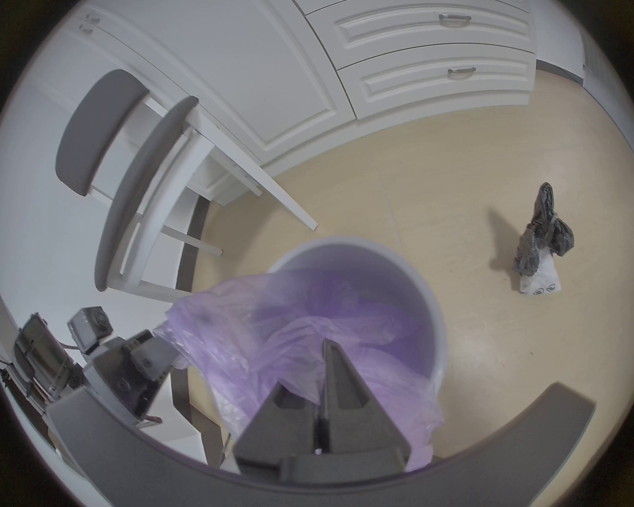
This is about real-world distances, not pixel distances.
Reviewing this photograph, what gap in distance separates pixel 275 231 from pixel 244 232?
18.9 cm

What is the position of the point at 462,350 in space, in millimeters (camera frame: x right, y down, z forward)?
(291, 191, 249)

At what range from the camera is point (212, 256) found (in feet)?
2.525

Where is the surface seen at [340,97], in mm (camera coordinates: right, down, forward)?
(75, -484, 409)

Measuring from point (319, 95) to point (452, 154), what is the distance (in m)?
0.435

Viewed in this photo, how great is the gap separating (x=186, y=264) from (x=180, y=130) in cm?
84.1

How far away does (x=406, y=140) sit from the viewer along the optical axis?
0.462 metres

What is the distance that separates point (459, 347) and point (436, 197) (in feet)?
1.157

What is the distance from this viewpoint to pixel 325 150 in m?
0.617

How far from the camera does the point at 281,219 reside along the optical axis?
60.6 centimetres

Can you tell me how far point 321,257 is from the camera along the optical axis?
21.0cm

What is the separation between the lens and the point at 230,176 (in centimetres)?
67.6

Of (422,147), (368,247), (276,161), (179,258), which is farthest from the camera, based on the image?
(179,258)

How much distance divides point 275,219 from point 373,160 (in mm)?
400

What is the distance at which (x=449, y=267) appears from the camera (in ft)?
1.025

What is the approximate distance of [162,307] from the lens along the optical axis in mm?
637

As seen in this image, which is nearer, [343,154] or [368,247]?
[368,247]

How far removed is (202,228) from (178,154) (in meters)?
0.872

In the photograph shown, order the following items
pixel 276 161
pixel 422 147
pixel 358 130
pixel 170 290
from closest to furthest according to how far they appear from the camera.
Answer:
pixel 170 290, pixel 422 147, pixel 358 130, pixel 276 161

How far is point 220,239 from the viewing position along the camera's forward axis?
78.2 centimetres

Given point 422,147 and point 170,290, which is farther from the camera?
point 422,147

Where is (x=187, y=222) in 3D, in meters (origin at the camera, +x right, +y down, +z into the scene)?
(-0.761, -0.189, 0.853)
